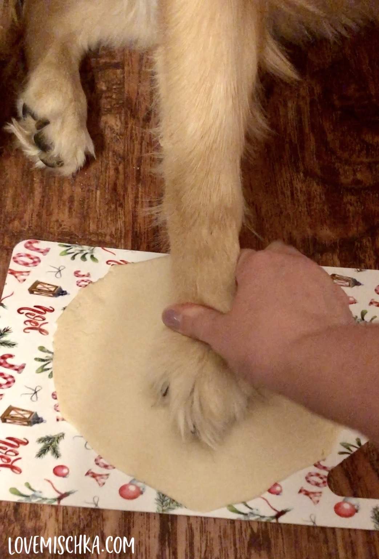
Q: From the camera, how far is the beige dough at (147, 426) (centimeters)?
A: 60.8 centimeters
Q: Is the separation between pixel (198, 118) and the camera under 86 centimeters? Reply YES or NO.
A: YES
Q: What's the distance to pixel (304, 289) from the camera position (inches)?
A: 21.1 inches
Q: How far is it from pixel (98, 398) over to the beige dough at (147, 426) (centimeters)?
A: 4.6 centimeters
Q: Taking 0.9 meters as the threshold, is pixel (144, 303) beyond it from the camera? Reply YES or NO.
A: NO
